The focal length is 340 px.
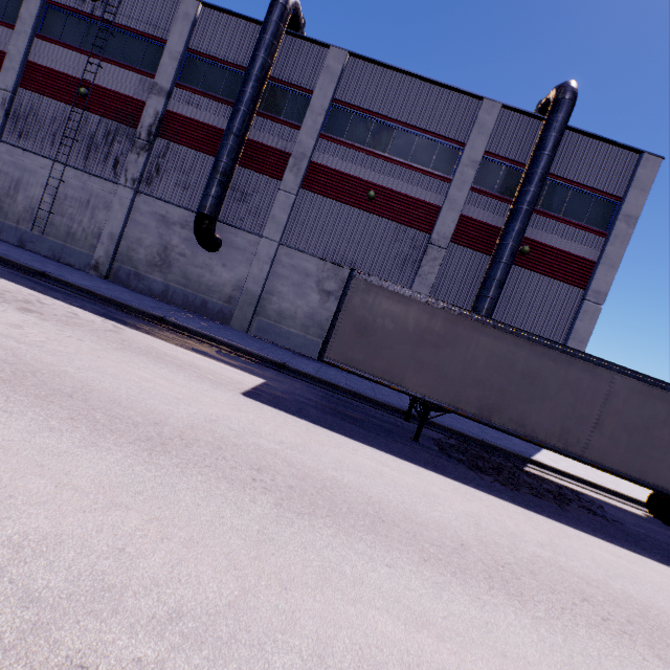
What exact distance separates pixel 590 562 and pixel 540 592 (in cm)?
244

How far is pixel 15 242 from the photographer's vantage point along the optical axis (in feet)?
58.9

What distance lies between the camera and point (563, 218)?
16.5m

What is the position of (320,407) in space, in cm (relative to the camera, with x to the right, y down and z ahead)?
(-40, 207, 954)

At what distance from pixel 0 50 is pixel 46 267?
45.1 feet

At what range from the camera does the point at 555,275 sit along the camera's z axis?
54.2ft

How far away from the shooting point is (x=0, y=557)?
7.97 ft

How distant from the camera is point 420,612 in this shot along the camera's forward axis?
3.38m

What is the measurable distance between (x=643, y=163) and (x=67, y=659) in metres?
23.8

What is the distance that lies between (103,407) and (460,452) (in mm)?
9405

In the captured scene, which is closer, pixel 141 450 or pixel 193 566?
pixel 193 566

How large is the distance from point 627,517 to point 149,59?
92.3ft

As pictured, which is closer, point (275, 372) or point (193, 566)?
point (193, 566)

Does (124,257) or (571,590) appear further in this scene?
(124,257)

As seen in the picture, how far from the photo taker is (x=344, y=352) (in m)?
9.70

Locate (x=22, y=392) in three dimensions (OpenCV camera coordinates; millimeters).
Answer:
(-4358, 796, 4672)

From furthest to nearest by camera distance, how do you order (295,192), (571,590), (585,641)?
(295,192) → (571,590) → (585,641)

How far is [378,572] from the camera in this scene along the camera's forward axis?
12.3 ft

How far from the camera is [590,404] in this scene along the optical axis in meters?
9.12

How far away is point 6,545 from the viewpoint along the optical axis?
2.53 metres

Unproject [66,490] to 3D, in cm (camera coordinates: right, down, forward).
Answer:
(-261, 151, 326)

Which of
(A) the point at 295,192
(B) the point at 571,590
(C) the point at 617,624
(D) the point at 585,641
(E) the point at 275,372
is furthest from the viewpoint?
(A) the point at 295,192

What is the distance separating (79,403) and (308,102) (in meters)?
17.9
